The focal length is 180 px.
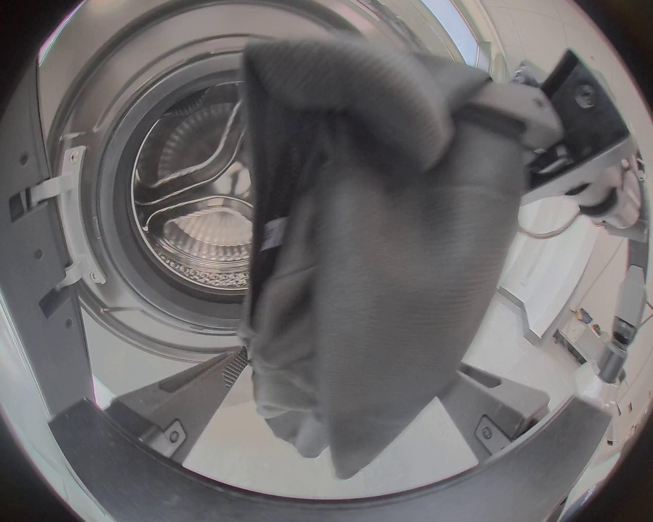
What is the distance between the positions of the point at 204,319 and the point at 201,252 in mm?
300

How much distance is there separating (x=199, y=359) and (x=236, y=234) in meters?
0.334

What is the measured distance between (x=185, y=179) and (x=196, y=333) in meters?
0.338

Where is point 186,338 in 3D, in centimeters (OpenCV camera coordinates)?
(-18.5, 10.4, 18.5)

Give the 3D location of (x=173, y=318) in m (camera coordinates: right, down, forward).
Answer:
(-0.183, 0.069, 0.165)

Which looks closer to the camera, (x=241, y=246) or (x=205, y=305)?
(x=205, y=305)

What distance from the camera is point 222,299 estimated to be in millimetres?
249

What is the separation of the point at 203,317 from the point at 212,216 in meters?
0.305

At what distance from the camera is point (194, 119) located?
263 mm

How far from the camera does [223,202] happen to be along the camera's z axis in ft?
1.267

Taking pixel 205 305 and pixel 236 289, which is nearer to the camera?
pixel 205 305

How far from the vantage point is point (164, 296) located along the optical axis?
156 millimetres

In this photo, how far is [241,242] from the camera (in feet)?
1.538

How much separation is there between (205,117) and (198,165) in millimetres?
112

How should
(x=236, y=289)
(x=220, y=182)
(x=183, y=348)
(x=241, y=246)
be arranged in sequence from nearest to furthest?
(x=183, y=348), (x=236, y=289), (x=220, y=182), (x=241, y=246)

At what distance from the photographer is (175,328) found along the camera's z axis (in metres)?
0.171

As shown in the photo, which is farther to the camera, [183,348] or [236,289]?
[236,289]

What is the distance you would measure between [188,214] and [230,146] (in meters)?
0.192

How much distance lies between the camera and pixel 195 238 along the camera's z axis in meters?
0.394

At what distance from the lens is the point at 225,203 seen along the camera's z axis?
39.1cm

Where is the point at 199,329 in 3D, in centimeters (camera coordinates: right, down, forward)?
(-16.5, 9.0, 19.0)

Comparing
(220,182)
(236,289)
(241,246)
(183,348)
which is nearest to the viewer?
(183,348)

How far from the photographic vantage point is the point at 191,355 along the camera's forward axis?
195 millimetres
